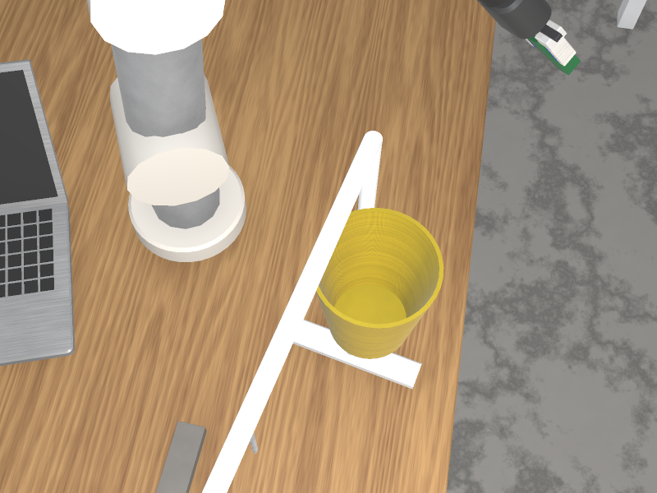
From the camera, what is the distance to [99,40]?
1.23 meters

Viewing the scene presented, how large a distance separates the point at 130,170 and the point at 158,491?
0.34 metres

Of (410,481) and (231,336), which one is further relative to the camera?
(231,336)

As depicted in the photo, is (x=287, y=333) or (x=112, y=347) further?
(x=112, y=347)

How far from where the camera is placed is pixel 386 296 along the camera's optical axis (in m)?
0.70

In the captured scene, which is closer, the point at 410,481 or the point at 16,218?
the point at 410,481

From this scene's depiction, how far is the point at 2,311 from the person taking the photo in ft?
3.38

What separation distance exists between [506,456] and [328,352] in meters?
1.01

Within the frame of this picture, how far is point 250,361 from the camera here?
1.02 meters

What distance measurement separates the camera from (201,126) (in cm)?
90.3

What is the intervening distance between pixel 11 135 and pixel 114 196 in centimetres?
14.5

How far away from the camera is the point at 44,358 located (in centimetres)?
101.2

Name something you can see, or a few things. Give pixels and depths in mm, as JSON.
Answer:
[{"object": "cup", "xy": [379, 281], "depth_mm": 698}]

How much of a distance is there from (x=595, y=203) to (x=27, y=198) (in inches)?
58.89

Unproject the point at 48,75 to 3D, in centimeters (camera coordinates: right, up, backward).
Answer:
(-38.2, 23.3, -119.9)

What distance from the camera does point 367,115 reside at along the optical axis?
1175mm

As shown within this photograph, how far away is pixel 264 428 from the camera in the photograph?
0.98m

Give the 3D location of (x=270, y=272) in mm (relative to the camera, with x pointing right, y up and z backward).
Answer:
(-70, -31, -1069)
